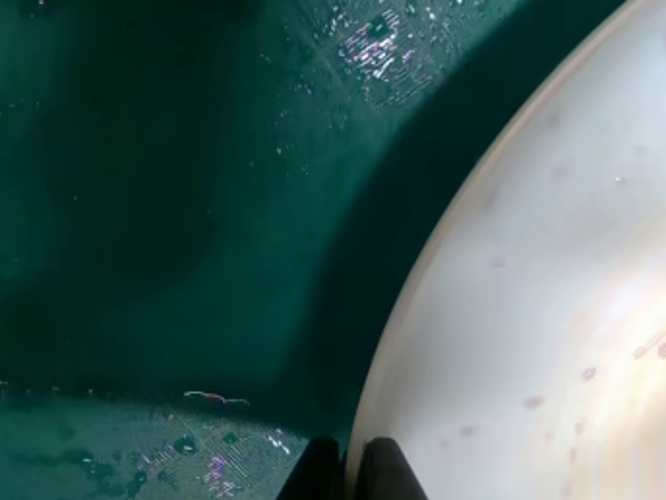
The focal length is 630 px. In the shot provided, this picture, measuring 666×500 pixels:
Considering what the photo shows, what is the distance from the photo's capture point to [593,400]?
4.26 inches

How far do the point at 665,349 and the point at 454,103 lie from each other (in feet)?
0.19

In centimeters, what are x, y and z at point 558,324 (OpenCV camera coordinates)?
(3.7, 1.2, 10.3)

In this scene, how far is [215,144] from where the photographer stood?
0.09 metres

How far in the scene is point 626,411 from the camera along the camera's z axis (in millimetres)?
110

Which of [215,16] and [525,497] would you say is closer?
[215,16]

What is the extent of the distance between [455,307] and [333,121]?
35mm

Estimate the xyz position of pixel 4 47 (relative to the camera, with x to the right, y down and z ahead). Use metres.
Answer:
(-0.042, -0.026, 0.081)

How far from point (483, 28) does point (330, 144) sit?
1.08 inches

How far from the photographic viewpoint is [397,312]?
0.10 meters

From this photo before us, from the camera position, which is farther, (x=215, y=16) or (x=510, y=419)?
(x=510, y=419)

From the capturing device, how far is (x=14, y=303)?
0.09 meters

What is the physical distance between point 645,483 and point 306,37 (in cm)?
10.0

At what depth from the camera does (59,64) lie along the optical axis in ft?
0.27

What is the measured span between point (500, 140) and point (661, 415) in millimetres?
60

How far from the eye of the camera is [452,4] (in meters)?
0.09

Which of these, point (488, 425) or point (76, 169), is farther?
point (488, 425)

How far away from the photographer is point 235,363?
0.324ft

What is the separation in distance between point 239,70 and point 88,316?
0.137 feet

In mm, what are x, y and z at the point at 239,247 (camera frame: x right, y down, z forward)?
(-14, 0, 93)

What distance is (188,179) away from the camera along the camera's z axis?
0.09m
